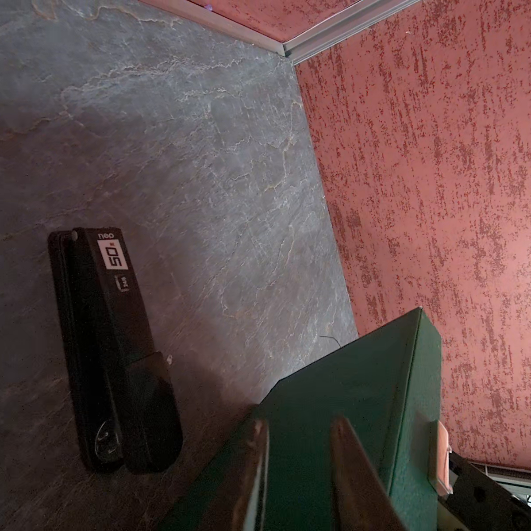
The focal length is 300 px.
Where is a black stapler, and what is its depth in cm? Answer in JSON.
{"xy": [122, 397], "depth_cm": 17.5}
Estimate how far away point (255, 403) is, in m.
0.351
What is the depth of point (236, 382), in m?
0.327
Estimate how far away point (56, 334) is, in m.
0.187
